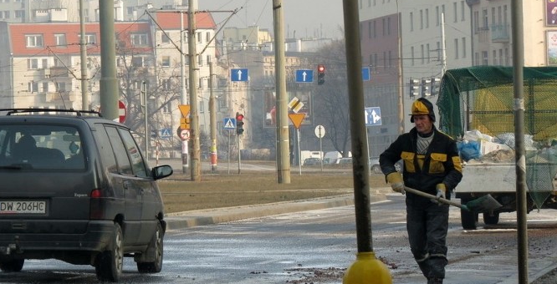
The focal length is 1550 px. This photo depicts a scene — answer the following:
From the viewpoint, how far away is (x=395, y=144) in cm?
1295

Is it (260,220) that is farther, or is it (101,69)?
(260,220)

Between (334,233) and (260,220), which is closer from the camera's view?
(334,233)

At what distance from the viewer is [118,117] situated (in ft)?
75.4

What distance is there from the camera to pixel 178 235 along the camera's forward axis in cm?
2353

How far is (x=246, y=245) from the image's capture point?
68.6 ft

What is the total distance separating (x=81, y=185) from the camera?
1403 cm

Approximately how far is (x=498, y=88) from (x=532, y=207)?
10.2ft

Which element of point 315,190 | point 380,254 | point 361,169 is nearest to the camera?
point 361,169

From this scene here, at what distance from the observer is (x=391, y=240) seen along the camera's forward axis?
2163 centimetres

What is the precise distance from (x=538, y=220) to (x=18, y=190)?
14377mm

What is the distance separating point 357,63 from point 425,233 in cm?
496

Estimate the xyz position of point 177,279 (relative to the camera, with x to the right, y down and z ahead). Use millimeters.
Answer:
(-977, 1334, 15017)

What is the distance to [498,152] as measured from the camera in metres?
23.6

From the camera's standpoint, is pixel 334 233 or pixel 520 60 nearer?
pixel 520 60

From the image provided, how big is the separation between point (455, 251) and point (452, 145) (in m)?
6.35

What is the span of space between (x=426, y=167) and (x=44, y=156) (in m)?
3.68

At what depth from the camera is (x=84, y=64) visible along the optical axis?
63333 mm

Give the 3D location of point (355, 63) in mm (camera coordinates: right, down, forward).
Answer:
(403, -412, 8078)

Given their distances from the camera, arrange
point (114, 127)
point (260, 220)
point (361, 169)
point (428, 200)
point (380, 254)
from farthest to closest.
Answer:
1. point (260, 220)
2. point (380, 254)
3. point (114, 127)
4. point (428, 200)
5. point (361, 169)

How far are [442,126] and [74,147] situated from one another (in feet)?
39.9

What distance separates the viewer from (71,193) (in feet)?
46.0

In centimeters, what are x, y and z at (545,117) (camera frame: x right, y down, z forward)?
(426, -39, 2475)
